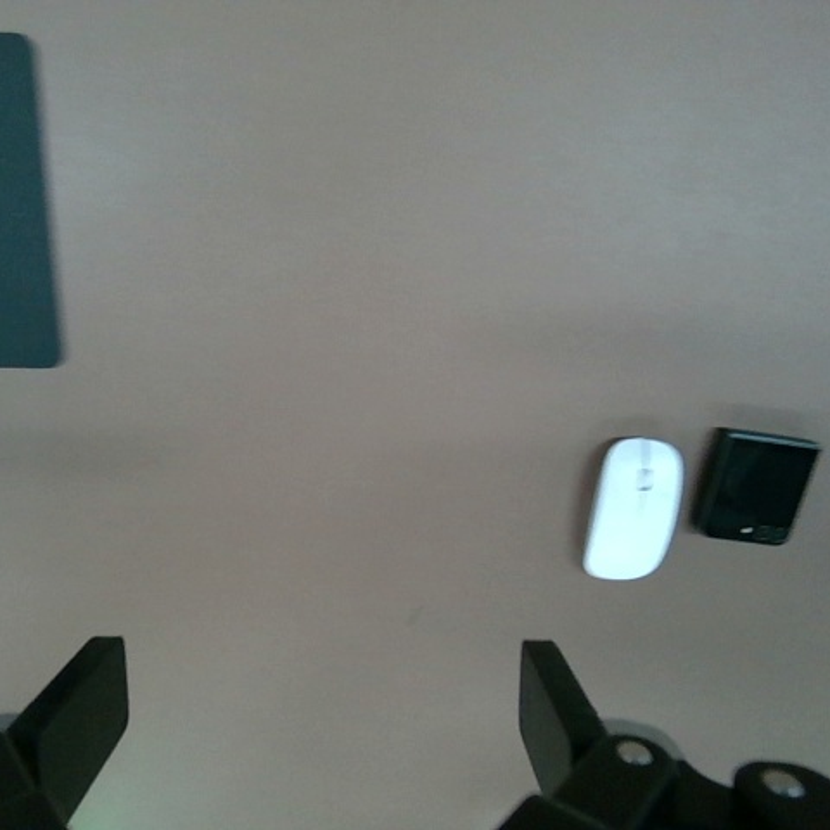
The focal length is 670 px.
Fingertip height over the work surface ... 322 mm
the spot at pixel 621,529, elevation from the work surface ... 24 mm
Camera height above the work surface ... 464 mm
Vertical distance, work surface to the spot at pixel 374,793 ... 0 mm
